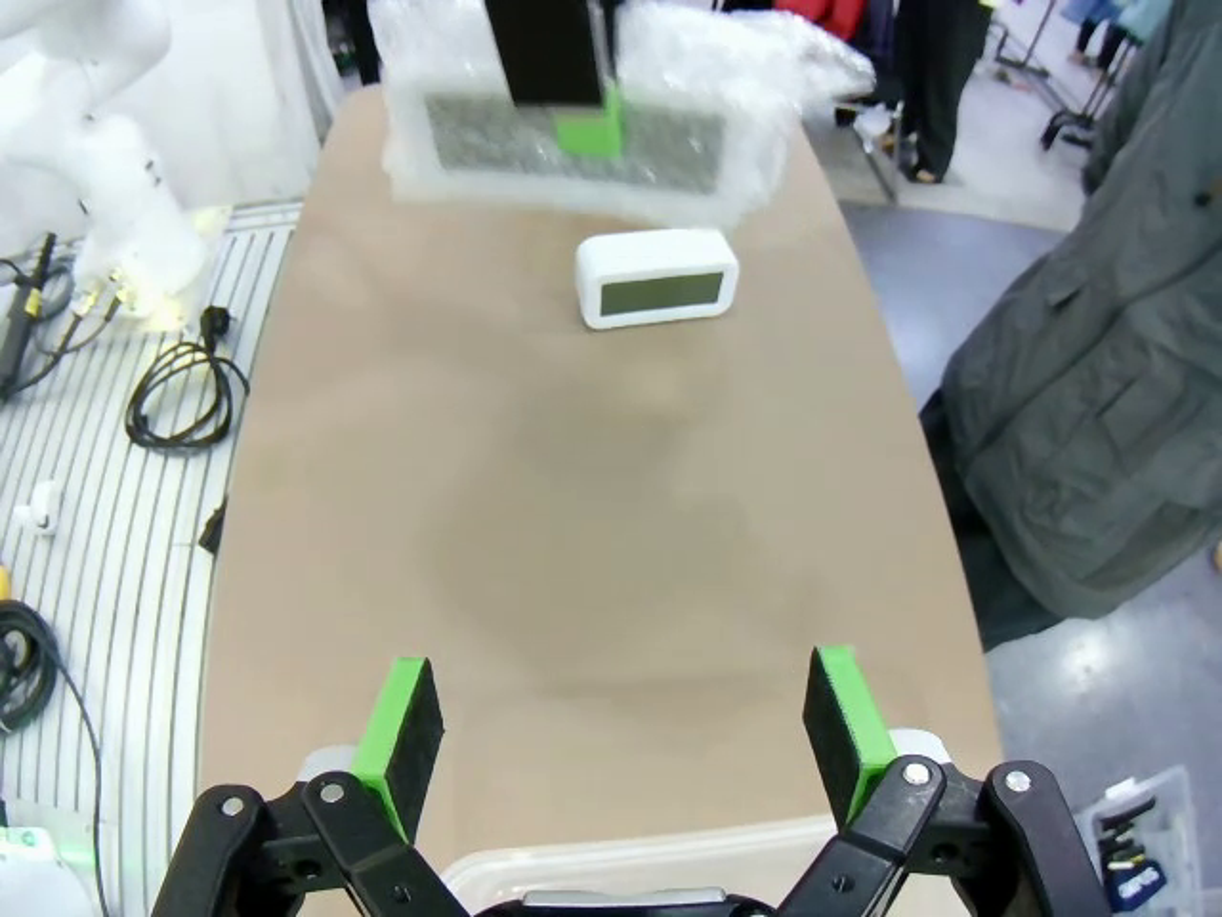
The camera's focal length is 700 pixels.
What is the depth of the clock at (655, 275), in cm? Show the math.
Physical size: about 14.0 cm
Endpoints: (577, 285), (738, 266)
Size in pixels = sqrt((738 - 577)^2 + (285 - 266)^2) = 162 px
Distance from the camera = focal length * physical size / size in pixels = 700 * 14.0 / 162 = 60.5 cm
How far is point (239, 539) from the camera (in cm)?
49.7
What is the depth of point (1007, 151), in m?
2.419
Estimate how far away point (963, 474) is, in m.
0.701
